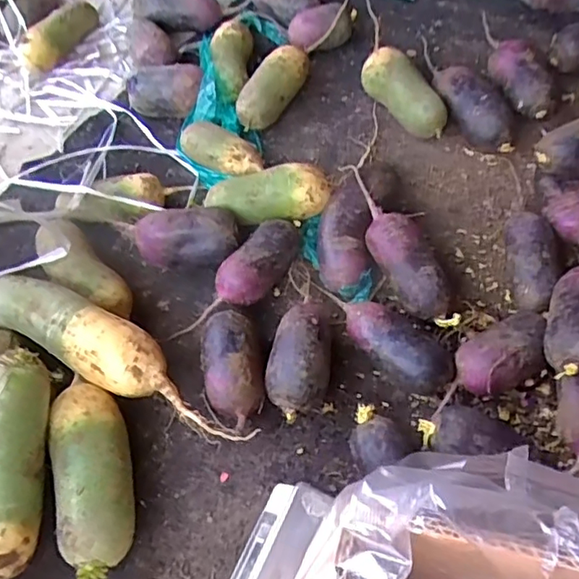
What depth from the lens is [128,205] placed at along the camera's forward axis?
66.1cm

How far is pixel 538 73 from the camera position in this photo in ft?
2.30

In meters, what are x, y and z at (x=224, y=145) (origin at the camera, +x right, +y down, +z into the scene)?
(-0.080, -0.177, 0.692)

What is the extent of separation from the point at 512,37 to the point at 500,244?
11.90 inches

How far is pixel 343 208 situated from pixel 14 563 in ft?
1.54

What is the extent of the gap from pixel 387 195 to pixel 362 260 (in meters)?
0.11

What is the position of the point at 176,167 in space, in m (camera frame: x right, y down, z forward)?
(-0.149, -0.161, 0.745)

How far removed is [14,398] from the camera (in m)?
0.49

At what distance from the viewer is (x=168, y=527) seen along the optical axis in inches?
21.46

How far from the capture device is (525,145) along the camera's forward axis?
711mm

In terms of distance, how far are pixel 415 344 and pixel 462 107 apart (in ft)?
1.07

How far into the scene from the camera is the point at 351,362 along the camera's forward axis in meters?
0.62

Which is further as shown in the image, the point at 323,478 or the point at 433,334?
the point at 433,334

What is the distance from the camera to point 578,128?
23.50 inches

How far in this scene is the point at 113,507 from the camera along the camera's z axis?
50.2 centimetres

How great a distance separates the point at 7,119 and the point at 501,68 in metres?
0.67

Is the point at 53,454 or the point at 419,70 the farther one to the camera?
the point at 419,70

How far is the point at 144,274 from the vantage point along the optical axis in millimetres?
677

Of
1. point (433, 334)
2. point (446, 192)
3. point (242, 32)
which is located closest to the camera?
point (433, 334)

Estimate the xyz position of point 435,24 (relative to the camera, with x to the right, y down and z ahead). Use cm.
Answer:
(21.0, -38.1, 81.5)

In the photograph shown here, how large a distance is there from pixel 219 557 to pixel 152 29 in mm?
682

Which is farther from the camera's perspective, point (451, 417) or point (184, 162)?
point (184, 162)

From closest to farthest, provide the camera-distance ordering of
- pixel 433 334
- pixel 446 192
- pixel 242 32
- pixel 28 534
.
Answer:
pixel 28 534 → pixel 433 334 → pixel 446 192 → pixel 242 32
